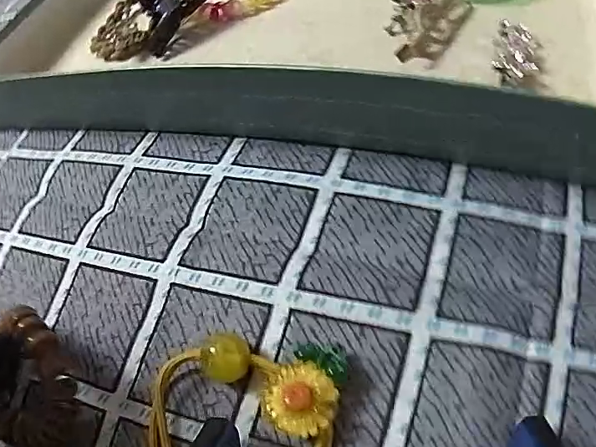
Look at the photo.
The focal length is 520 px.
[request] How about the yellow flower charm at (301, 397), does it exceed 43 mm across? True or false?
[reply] False.
